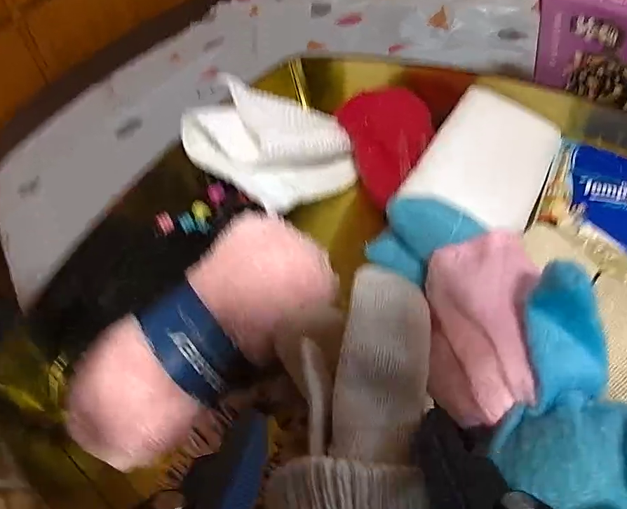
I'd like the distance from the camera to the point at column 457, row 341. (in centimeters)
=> 12.2 cm
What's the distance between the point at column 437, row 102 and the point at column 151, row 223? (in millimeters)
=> 173 mm
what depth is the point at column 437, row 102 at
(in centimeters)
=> 23.6 cm
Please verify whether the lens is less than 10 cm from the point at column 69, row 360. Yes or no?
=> No
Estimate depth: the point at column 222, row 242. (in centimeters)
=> 17.6 cm
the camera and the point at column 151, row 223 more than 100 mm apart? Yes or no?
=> Yes
